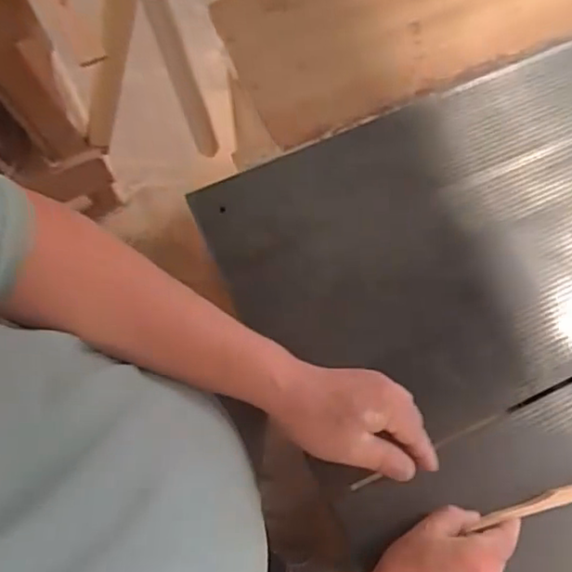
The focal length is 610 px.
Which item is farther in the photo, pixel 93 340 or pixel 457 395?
pixel 457 395

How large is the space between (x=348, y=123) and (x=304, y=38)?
10.5 cm

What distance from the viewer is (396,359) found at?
1.871 ft

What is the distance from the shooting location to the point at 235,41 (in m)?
0.684

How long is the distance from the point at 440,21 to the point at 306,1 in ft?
0.480

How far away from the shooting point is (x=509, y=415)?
0.543 meters

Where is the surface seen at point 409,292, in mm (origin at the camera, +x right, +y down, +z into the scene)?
(120, 8, 580)

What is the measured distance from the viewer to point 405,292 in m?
0.580

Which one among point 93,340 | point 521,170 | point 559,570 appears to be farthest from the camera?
point 521,170

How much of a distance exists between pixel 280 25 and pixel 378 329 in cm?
34.1

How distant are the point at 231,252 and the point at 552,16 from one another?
0.445 m

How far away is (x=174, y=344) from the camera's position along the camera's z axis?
43.7 cm

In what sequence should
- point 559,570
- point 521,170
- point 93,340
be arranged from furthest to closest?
point 521,170 → point 559,570 → point 93,340

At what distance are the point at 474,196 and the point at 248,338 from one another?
30.8 centimetres

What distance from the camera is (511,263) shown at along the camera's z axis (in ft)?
1.928

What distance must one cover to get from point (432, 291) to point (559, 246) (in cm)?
14.2

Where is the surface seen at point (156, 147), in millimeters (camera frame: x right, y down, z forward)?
(-297, -315, 1534)

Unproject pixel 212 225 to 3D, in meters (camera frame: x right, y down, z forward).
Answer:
(-0.070, -0.055, 0.623)

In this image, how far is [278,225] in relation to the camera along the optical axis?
2.003 ft

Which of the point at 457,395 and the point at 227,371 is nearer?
the point at 227,371

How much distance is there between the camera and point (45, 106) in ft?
4.023

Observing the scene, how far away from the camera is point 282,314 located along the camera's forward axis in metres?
0.592
